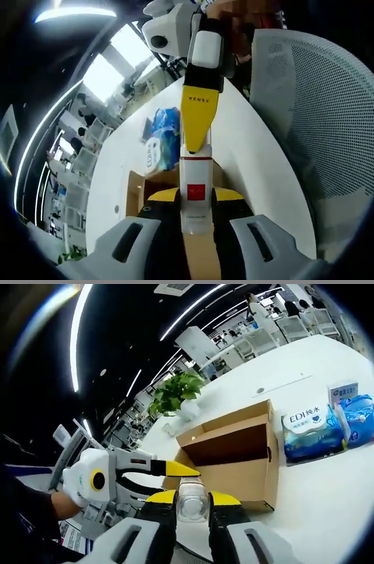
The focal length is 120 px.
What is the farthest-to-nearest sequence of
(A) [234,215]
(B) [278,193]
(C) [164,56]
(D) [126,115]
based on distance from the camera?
(D) [126,115], (C) [164,56], (B) [278,193], (A) [234,215]

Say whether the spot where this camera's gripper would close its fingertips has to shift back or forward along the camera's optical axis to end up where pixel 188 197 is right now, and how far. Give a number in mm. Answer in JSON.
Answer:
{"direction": "back", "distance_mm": 26}

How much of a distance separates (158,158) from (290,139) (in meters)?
0.32

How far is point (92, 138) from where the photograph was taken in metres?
2.03

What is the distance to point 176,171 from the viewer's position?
0.24 meters

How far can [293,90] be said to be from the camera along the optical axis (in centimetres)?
15.9

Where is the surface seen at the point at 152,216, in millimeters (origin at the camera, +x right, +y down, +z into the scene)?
(-25, 50, 62)

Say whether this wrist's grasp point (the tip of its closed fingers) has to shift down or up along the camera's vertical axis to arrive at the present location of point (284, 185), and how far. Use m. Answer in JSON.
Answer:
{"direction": "down", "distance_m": 0.044}

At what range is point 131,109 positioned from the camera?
3674 millimetres

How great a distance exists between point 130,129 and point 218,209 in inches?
29.77

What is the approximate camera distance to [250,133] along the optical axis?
0.904 feet

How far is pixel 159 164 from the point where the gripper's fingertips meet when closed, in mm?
192

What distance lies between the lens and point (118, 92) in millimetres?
3986

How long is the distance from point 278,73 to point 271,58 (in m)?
0.04

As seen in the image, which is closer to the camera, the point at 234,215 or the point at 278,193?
the point at 234,215

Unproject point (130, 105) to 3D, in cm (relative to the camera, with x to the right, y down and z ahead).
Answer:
(-223.9, -107.0, 397.3)

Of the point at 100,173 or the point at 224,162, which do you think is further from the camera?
the point at 100,173

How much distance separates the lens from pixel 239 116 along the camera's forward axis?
1.053 feet

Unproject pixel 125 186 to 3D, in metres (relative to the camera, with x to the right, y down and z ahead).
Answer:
(-0.275, 0.207, 0.426)

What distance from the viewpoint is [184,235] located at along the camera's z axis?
20.9cm

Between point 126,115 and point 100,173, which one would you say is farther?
point 126,115

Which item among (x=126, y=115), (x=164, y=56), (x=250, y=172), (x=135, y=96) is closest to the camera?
(x=250, y=172)

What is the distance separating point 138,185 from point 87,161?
7.113ft

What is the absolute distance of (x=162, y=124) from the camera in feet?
1.33

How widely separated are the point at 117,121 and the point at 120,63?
2940 mm

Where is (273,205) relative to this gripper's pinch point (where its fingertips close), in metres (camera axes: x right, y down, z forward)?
(0.152, 0.077, 0.040)

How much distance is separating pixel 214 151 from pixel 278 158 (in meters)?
0.16
